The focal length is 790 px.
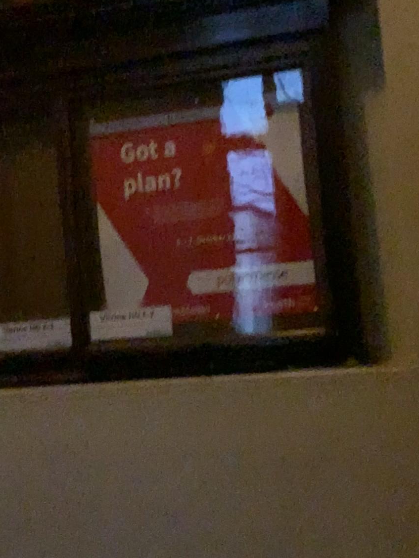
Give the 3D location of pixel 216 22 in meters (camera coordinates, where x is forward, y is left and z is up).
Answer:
(2.11, -0.02, 0.70)

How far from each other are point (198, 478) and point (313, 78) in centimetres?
114

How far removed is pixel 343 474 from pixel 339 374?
0.26 metres

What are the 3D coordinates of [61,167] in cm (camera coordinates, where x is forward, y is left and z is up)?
(227, 43, 33)

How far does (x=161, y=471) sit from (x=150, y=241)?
0.65 meters

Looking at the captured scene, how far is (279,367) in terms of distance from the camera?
2102 mm

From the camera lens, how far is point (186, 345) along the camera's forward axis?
2213 mm

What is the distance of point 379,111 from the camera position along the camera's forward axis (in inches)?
79.3

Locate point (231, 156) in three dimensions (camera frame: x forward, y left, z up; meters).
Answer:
(2.21, -0.06, 0.35)

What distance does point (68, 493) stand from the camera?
90.0 inches

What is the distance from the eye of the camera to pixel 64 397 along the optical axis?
2280 millimetres

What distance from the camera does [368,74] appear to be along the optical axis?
6.96 ft

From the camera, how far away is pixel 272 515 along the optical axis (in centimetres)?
213

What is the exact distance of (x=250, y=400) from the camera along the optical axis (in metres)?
2.13

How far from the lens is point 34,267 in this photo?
2390 mm
